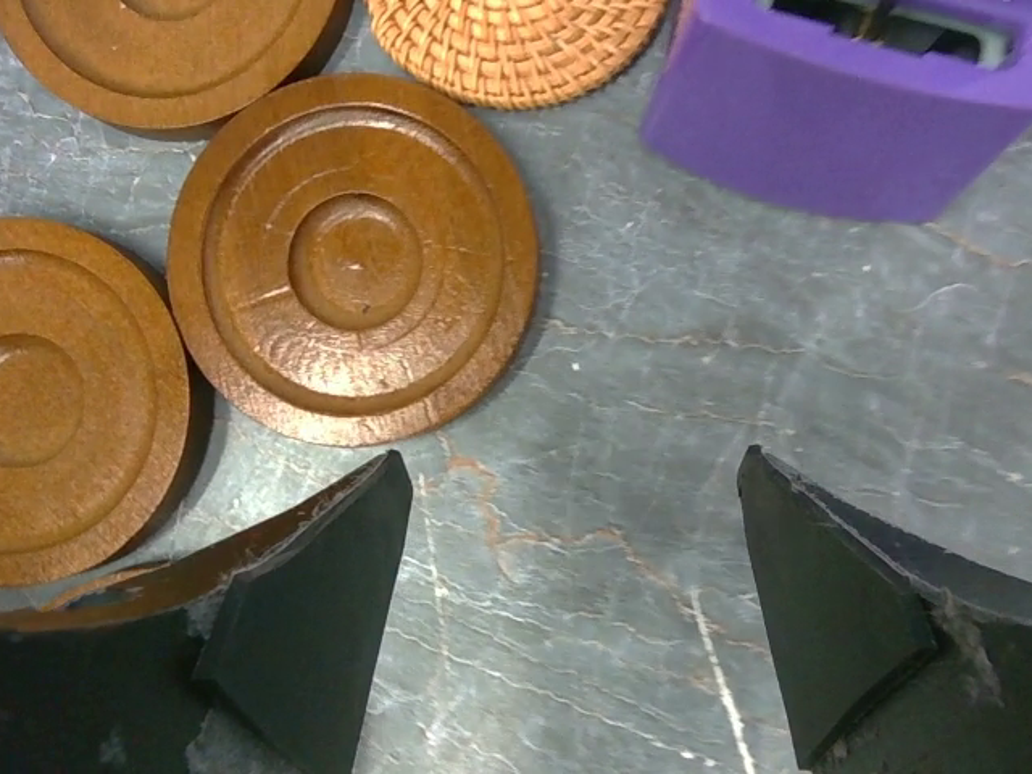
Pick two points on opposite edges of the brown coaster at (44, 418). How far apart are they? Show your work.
Actual span ≈ 10.6 cm
Opposite edges: (45, 221), (45, 581)
Span in pixels = 581 − 221 = 360 px
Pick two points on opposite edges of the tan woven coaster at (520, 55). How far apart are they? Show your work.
Actual span ≈ 7.4 cm
Opposite edges: (391, 54), (637, 54)
Span in pixels = 637 − 391 = 246 px
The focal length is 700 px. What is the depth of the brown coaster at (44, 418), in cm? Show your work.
Depth = focal length × actual span / span in pixels = 700 × 10.6 / 360 = 20.6 cm
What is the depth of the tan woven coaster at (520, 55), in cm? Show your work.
Depth = focal length × actual span / span in pixels = 700 × 7.4 / 246 = 21.1 cm
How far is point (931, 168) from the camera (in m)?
0.17
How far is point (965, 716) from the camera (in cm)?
6.3
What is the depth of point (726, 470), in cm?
21.0
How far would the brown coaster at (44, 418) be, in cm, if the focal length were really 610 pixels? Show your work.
Depth = focal length × actual span / span in pixels = 610 × 10.6 / 360 = 18.0 cm
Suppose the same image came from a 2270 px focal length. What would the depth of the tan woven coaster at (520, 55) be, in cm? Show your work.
Depth = focal length × actual span / span in pixels = 2270 × 7.4 / 246 = 68.3 cm
